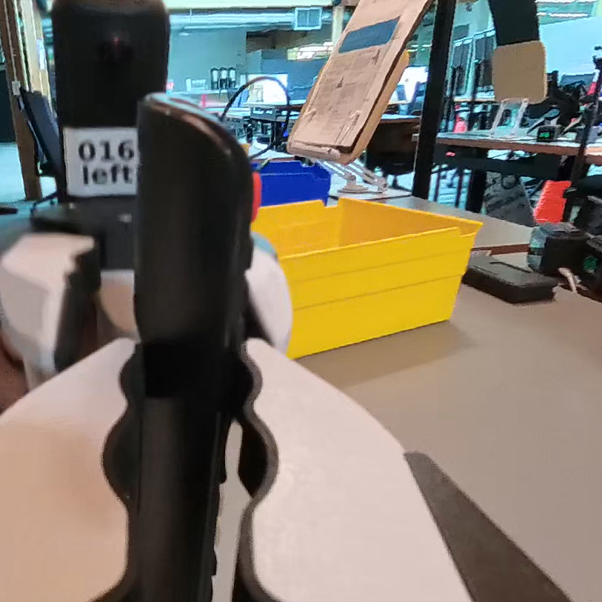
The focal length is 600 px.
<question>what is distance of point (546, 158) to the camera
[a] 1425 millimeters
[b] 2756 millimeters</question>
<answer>b</answer>
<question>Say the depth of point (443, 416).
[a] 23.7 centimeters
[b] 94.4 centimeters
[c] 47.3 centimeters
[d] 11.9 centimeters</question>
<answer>c</answer>
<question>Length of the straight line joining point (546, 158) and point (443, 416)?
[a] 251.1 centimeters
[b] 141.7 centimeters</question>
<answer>a</answer>
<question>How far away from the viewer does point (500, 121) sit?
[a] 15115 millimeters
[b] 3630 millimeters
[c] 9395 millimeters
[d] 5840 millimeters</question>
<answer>b</answer>
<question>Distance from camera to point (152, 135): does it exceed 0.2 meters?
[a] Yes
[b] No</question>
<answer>b</answer>
